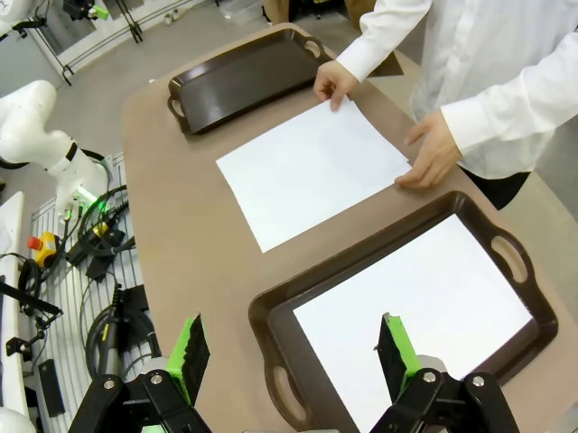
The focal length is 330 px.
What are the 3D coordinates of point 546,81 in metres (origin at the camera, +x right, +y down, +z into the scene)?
(0.366, -0.206, 0.328)

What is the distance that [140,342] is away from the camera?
62.6 centimetres

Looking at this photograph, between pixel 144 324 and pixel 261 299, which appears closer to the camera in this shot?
pixel 261 299

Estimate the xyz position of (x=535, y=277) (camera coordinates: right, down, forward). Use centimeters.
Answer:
(36.0, 7.7, 38.1)

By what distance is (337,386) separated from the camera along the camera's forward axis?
397mm

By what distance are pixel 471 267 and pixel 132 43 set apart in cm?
421.9

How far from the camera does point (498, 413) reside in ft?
0.21

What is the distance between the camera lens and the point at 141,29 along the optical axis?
10.808ft

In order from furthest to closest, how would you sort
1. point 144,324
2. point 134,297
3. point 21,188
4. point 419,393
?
point 21,188
point 134,297
point 144,324
point 419,393

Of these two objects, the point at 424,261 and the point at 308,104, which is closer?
the point at 424,261

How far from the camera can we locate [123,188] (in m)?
0.86

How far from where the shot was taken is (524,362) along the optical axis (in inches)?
13.15

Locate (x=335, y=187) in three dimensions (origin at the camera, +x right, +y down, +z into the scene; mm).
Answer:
(78, -66, 558)

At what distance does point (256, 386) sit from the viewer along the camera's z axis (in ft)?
1.39

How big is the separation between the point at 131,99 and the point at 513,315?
1.07m

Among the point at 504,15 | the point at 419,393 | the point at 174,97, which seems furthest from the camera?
the point at 174,97

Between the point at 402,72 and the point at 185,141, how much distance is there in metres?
1.82

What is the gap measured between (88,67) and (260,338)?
438.0cm

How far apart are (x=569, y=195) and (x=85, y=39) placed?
4.99 meters

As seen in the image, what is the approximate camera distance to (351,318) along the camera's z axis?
0.44 metres

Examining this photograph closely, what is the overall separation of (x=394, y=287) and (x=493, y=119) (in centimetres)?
28.9

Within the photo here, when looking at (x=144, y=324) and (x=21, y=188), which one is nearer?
(x=144, y=324)

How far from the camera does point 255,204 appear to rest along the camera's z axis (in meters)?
0.57
